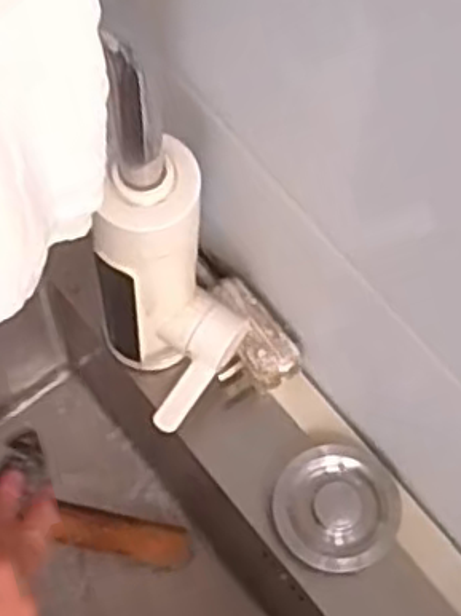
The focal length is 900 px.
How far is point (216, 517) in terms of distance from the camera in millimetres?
755

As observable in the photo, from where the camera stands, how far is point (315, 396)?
62.4 cm

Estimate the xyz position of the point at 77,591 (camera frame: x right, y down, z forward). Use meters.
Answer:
(-0.129, 0.239, 0.736)

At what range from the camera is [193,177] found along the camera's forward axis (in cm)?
47.0

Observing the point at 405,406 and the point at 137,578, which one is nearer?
the point at 405,406

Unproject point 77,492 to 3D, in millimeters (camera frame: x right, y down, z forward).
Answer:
(-122, 146, 699)

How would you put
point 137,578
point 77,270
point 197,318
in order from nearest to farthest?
1. point 197,318
2. point 77,270
3. point 137,578

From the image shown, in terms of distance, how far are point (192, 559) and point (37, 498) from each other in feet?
0.66

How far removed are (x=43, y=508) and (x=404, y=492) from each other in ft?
0.81

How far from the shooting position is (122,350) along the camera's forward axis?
0.63 metres

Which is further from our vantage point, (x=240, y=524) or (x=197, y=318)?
(x=240, y=524)

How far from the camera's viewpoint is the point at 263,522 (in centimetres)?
61.0

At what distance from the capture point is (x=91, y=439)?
775 millimetres

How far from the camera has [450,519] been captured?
1.958ft

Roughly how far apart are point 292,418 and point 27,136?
0.36 meters

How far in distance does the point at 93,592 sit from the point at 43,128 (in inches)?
20.52

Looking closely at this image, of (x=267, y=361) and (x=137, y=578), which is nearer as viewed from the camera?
(x=267, y=361)

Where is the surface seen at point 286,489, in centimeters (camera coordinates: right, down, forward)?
(3.8, 12.4, 60.6)

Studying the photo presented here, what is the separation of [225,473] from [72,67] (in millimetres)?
381

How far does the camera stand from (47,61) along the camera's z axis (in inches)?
11.65

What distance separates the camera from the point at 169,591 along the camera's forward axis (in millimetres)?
743

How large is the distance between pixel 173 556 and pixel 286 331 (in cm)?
22.4

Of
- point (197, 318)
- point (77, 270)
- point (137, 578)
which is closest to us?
point (197, 318)
